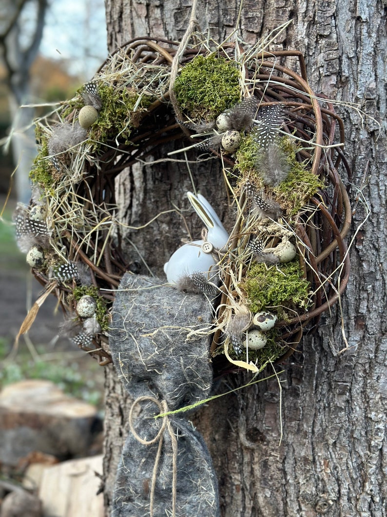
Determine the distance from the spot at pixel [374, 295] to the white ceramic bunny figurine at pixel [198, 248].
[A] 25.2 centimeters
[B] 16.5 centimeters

[A]

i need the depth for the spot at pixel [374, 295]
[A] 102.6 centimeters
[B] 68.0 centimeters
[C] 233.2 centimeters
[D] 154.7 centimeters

[A]

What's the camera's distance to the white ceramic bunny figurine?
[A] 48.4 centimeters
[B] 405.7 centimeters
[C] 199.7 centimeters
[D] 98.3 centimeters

[D]

